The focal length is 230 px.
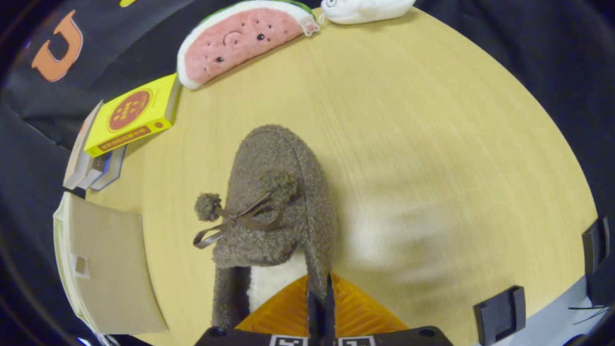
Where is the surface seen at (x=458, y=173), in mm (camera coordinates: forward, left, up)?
(206, -162, 0)

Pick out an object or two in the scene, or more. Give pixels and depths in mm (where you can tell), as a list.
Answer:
- fuzzy brown slipper shoe (276, 201): 145 mm
- wooden table (435, 130): 235 mm
- yellow box (134, 112)
- watermelon plush (240, 38): 340 mm

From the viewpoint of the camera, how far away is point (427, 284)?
0.170 meters

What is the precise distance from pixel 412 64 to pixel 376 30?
0.151m

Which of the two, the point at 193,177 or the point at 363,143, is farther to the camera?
the point at 193,177

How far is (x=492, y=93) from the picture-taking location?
23.1 centimetres

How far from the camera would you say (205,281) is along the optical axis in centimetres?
25.0

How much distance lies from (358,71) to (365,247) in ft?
0.933

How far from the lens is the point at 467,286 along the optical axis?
155 millimetres

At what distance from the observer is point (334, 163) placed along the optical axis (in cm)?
25.5

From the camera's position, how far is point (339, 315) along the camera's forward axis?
0.087 m

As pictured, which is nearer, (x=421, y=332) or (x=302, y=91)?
(x=421, y=332)

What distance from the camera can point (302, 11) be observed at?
0.329 metres

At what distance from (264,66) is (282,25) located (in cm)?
10.2

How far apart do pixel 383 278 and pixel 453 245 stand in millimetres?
79

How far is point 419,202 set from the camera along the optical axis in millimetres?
208

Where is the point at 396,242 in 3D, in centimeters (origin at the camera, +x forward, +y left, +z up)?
(19.9, -8.5, -7.7)

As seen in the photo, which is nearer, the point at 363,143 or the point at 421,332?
the point at 421,332
